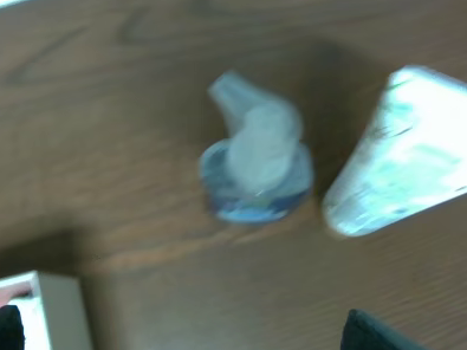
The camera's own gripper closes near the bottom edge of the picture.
Input: State whether the bottle at (254, 166) appears left or right of the gripper.
Output: Right.
Input: How far ahead, along the approach direction, is the bottle at (254, 166) from the gripper fingers?
Output: 14 cm.
